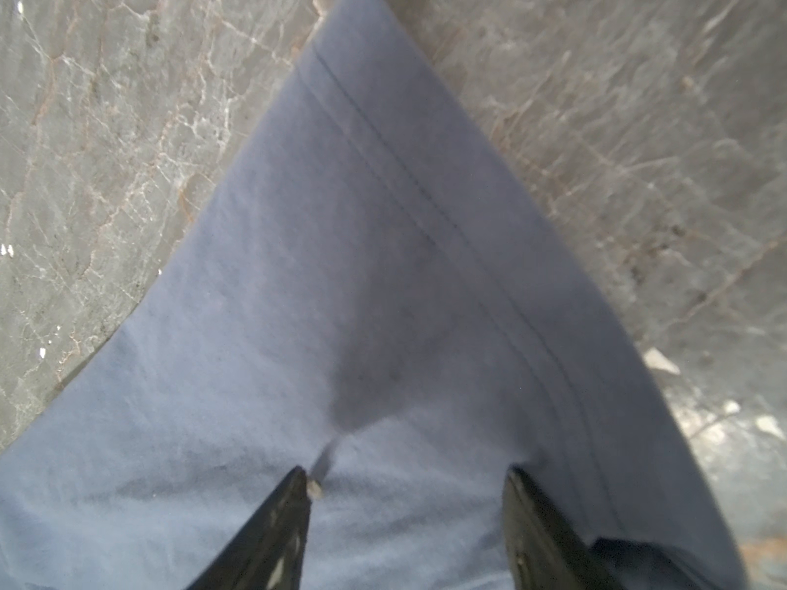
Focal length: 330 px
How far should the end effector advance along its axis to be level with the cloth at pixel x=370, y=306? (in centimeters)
~2.6 cm.
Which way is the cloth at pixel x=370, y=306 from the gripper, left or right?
Left.
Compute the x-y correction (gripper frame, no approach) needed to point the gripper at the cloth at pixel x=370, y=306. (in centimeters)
1.1 cm to the left; 3.9 cm up.
